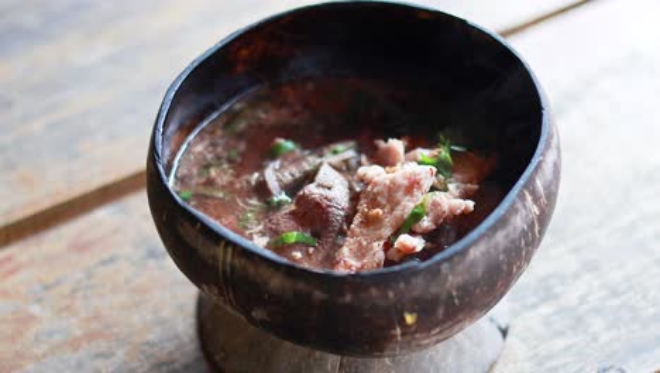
Q1. For pixel (373, 300) and pixel (495, 182), whose distance to the camera is larger? Tell me briefly.
A1. That would be pixel (495, 182).

Q2. What's the camera depth reading for the sliced pork at (382, 215)? Tell me briefly.
A2. Estimated at 416 mm.

Q3. If I'm looking through this camera, how far away is the green herb garnish at (294, 239)? Tell me briefly.
A3. Approximately 418 mm.

Q4. What's the distance to pixel (464, 215) from the camera position? Tell me briefly.
A4. Estimated at 420 mm.

Q5. In this photo, does pixel (274, 184) lie less than 200 mm from the point the shot was taken from? (Y/N)
A5. N

